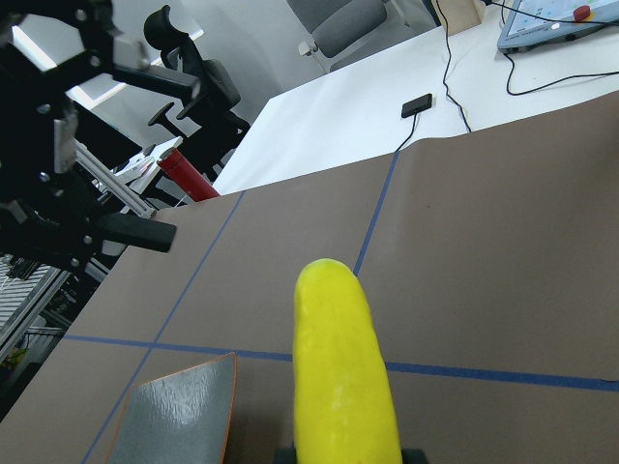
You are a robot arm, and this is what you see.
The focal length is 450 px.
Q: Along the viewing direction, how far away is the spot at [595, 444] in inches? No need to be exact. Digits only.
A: 14
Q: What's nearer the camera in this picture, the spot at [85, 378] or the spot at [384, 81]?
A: spot at [85, 378]
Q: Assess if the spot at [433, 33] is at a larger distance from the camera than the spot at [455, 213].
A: yes
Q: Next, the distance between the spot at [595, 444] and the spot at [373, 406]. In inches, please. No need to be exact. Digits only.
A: 12
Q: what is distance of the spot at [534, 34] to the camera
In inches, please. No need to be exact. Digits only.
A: 36
